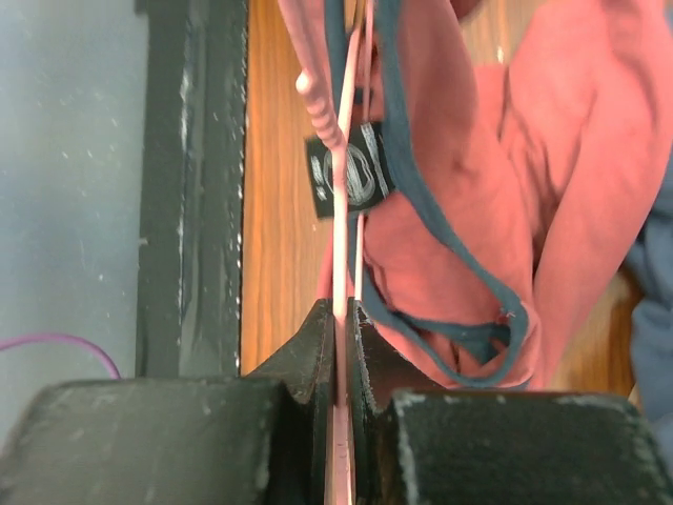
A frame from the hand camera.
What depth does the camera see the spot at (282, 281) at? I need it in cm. Close to 37.4 cm.
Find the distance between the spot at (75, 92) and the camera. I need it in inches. The camera is 17.3 in from the spot at (75, 92).
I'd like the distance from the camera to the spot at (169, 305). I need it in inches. Maybe 15.7 in.
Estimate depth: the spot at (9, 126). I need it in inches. I'd estimate 18.1 in.
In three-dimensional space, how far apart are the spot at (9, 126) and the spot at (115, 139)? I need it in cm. About 14.8 cm, straight-line.
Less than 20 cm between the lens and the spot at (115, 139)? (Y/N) N.
